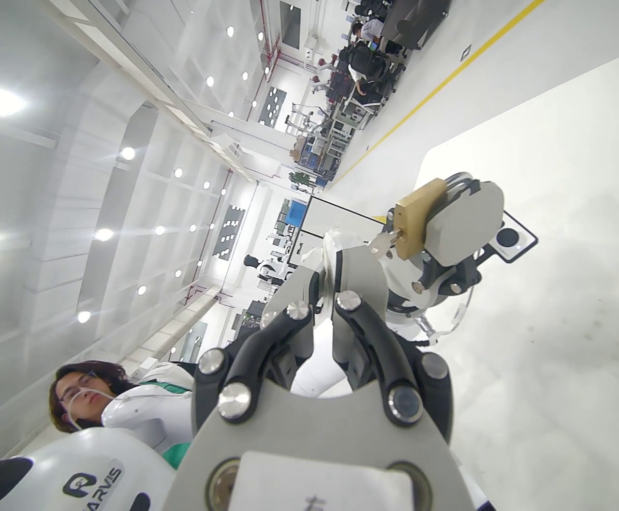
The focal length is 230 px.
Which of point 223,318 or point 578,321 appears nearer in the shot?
point 578,321

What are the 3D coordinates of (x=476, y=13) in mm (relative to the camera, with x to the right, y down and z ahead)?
(1572, -2268, 2189)

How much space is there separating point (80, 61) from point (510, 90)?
3.948 m

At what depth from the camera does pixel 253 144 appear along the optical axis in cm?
511.6

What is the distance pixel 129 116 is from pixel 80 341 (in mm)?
3680

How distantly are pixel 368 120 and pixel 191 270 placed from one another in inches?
233.47

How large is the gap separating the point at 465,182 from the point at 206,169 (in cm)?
645.4

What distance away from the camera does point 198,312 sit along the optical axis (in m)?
6.161

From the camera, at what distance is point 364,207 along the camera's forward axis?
3616 mm

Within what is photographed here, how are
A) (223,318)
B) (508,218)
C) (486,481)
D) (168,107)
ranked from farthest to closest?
1. (223,318)
2. (168,107)
3. (486,481)
4. (508,218)

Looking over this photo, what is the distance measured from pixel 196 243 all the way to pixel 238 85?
4.086m

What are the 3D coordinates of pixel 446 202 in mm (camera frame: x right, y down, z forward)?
(75, -22, 137)

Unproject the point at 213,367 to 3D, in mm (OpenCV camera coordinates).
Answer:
(-33, 40, 69)

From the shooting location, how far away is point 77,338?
3365 millimetres

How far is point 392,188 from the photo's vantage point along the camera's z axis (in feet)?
9.136

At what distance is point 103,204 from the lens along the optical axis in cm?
319.7

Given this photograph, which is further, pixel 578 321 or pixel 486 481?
pixel 486 481

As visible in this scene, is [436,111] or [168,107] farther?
[168,107]

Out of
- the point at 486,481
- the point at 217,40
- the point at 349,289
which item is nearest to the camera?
the point at 349,289

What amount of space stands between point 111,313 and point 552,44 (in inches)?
250.82

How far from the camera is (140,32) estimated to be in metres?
2.601

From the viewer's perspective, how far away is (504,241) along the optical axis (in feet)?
0.722

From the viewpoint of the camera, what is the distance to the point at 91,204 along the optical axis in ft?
9.632
